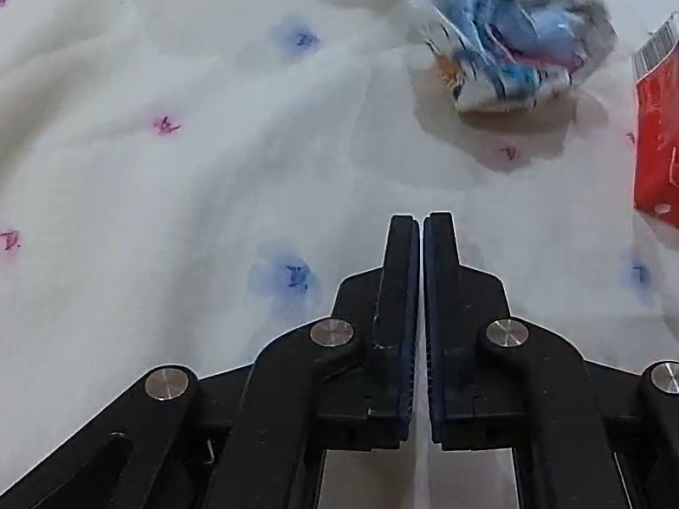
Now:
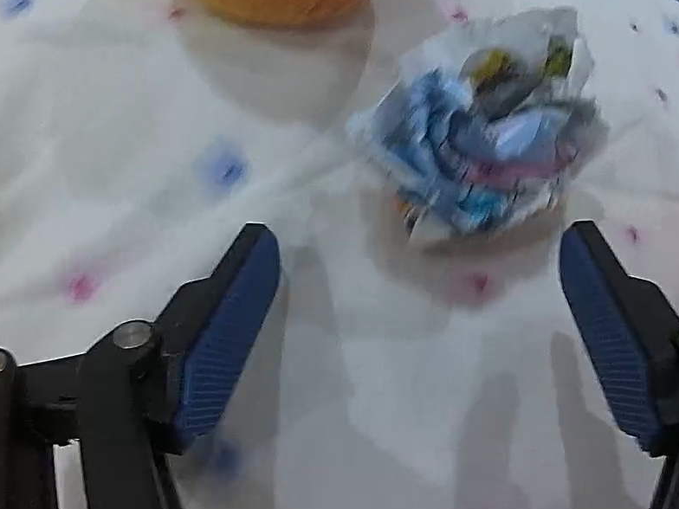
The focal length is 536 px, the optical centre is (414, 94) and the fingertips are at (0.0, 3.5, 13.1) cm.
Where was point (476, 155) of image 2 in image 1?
[510, 41]
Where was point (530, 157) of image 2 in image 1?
[552, 49]
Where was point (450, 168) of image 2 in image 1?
[491, 46]
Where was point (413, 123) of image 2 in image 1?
[464, 6]
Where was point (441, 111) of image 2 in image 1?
[484, 2]
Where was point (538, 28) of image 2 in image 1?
out of view
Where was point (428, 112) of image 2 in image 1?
[474, 1]
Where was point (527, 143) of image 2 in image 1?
[552, 29]
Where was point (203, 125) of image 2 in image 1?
[277, 4]
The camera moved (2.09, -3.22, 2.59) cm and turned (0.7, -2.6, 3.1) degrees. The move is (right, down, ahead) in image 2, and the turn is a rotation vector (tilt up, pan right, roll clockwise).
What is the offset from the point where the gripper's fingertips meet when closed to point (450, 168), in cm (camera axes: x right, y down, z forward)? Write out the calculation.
In image 1: (491, 46)
Lens distortion: small
Corrected for the turn = (491, 46) rotated by (-0.7, 2.6, -3.1) degrees = (513, 47)
Disparity in y = 47 - 168 = -121 px
Pixels from centre = 47 - 94 = -47 px
Depth = (focal length * move down - pixels from centre * move ahead) / disparity = (536 * (-3.22) - (-47) * 2.59) / (-121) = (-1725.92 - (-121.73)) / (-121) = -1604.19 / (-121) = 13.3 cm
Right of the camera = (x - centre x) * depth / focal length = (450 - 414) * 13.3 / 536 = 0.9 cm
Down from the camera = (y - centre y) * depth / focal length = (168 - 94) * 13.3 / 536 = 1.8 cm
Offset = (right, down, depth) - fingertips = (0.9, 1.8, 13.3) - (0.0, 3.5, 13.1) = (0.9, -1.7, 0.2) cm
Is that point where the fingertips would close? maybe
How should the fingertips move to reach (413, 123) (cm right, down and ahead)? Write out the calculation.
In image 1: (464, 6)
Lens distortion: small
Corrected for the turn = (464, 6) rotated by (-0.7, 2.6, -3.1) degrees = (484, 9)
Disparity in y = 9 - 123 = -114 px
Pixels from centre = 9 - 94 = -85 px
Depth = (focal length * move down - pixels from centre * move ahead) / disparity = (536 * (-3.22) - (-85) * 2.59) / (-114) = (-1725.92 - (-220.15)) / (-114) = -1505.77 / (-114) = 13.2 cm
Right of the camera = (x - centre x) * depth / focal length = (413 - 414) * 13.2 / 536 = 0.0 cm
Down from the camera = (y - centre y) * depth / focal length = (123 - 94) * 13.2 / 536 = 0.7 cm
Offset = (right, down, depth) - fingertips = (0.0, 0.7, 13.2) - (0.0, 3.5, 13.1) = (0.0, -2.8, 0.1) cm
Is that point where the fingertips would close? no
